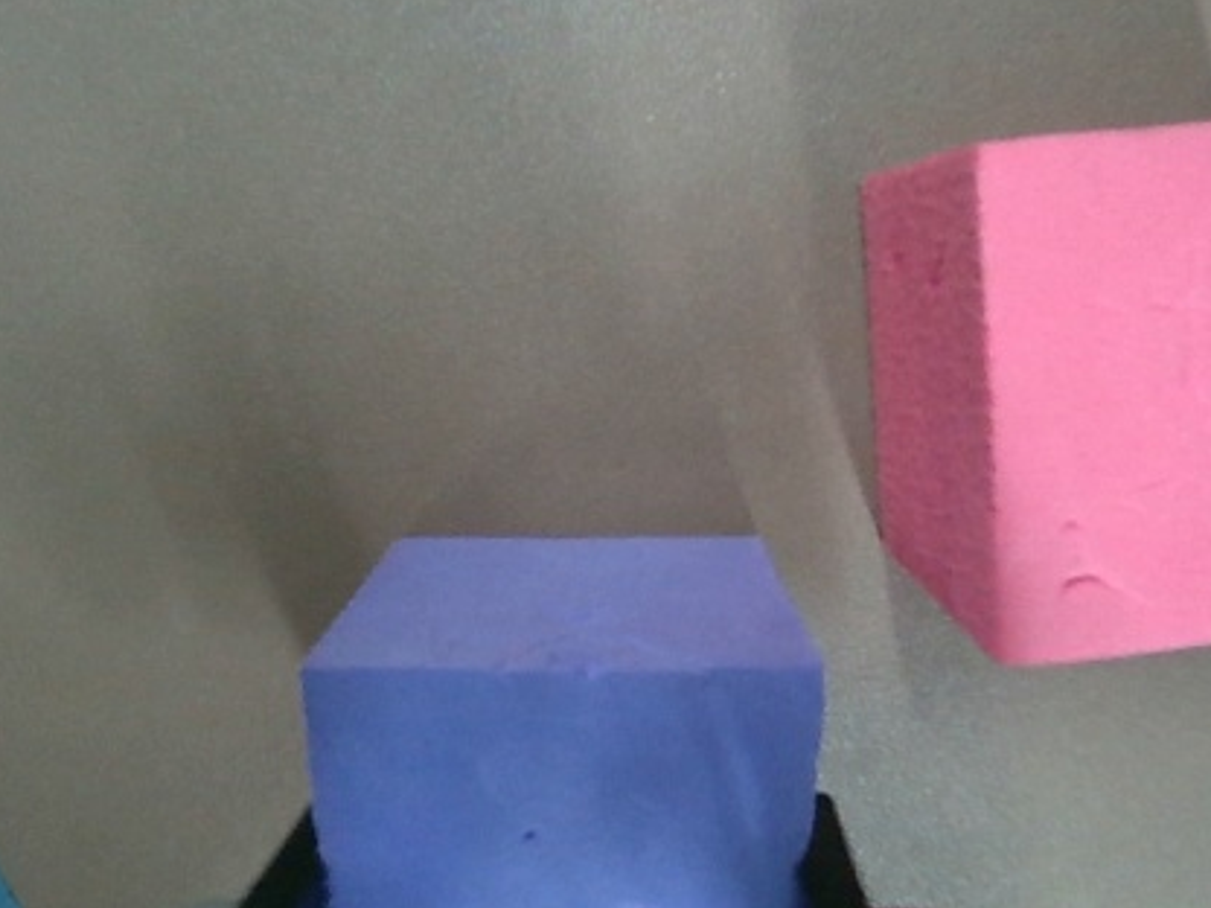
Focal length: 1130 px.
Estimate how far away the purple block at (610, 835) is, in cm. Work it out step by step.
Physical span ≈ 5.6 cm
Edge pixels: (321, 835), (804, 835)
Span in the image = 804 − 321 = 483 px
Depth = focal length × physical span / span in the image = 1130 × 5.6 / 483 = 13.1 cm
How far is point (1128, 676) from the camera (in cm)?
19.2
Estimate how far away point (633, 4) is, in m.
0.172
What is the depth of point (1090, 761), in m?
0.194
